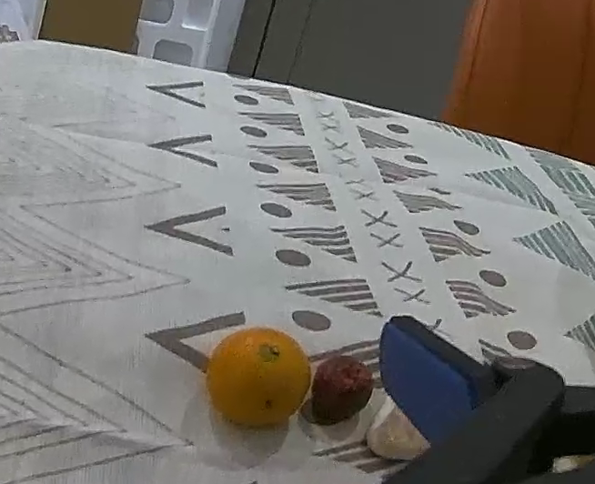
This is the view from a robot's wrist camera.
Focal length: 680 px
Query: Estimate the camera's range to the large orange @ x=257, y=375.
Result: It's about 9.5 in away.
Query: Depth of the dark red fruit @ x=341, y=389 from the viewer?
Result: The camera is 10.5 in from the dark red fruit @ x=341, y=389.
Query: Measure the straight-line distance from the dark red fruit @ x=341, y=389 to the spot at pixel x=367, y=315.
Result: About 2.5 in.
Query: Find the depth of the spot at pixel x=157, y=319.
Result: About 10.9 in.
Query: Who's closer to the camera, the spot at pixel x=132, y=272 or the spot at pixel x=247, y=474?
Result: It looks like the spot at pixel x=247, y=474 is nearer.
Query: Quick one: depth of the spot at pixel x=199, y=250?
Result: It's roughly 12.9 in from the lens.
